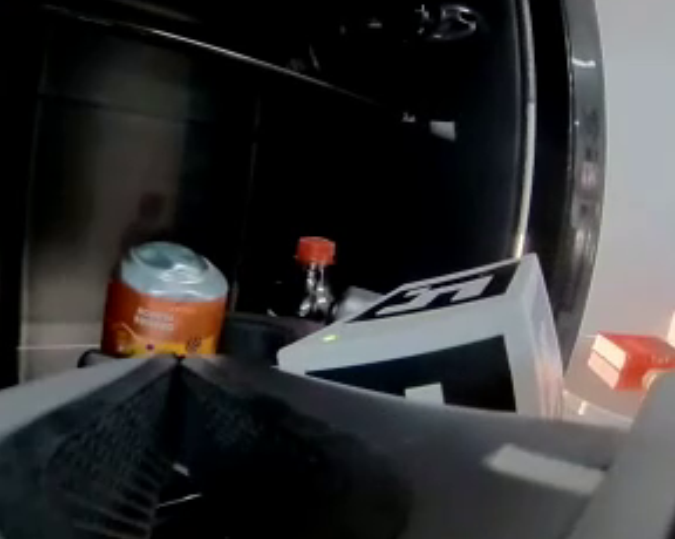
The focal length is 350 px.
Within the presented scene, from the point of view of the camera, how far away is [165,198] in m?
0.377

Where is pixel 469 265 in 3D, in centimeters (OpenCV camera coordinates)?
(10.6, -0.1, 30.7)

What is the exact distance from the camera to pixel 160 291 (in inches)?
5.92

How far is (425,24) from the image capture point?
0.249m

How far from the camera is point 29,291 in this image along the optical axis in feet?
0.922

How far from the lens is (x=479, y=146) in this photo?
0.936ft

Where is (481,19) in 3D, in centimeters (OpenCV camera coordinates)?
(13.2, -18.5, 25.7)

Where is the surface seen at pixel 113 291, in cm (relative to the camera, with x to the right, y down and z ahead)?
(-10.5, 1.5, 15.1)

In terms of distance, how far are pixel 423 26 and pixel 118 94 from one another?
0.307 meters

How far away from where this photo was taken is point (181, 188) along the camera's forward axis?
390 mm

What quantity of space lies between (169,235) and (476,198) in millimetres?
326

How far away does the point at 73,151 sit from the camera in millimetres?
277

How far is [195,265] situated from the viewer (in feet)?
0.547

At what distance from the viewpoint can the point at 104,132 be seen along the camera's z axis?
0.296 metres

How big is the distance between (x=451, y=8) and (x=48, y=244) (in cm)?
43.7

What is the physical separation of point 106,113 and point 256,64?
0.756 feet
